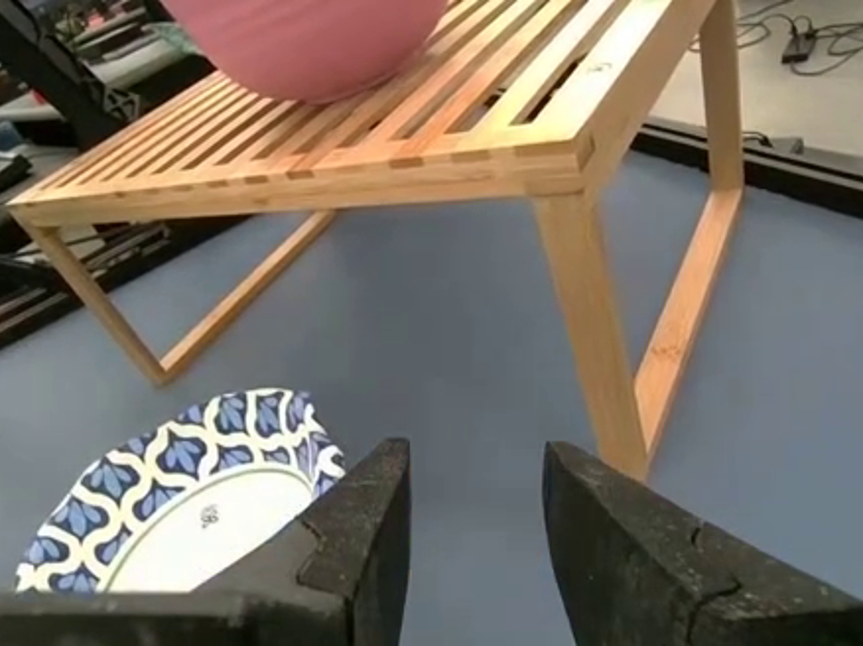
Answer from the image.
Q: in the gripper's own frame, how should the end effector translate to align with the pink bowl located at x=304, y=50?
(A) 6.3 centimeters left, then 8.3 centimeters down
(B) 6.3 centimeters right, then 8.3 centimeters down
(C) 6.3 centimeters right, then 8.3 centimeters up
(D) 6.3 centimeters left, then 8.3 centimeters up
Answer:
(D)
Range to the pink bowl located at x=304, y=50?
(A) 28.1 centimeters
(B) 45.8 centimeters
(C) 17.2 centimeters
(D) 10.6 centimeters
Answer:
(A)
